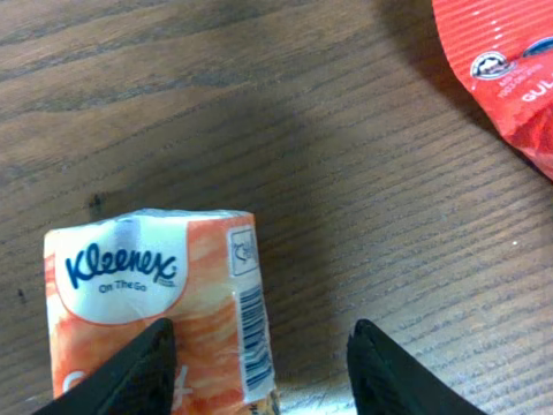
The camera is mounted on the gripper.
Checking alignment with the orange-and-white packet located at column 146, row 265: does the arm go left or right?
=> left
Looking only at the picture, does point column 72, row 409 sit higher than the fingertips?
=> no
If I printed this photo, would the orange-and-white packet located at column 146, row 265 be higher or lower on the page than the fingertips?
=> higher
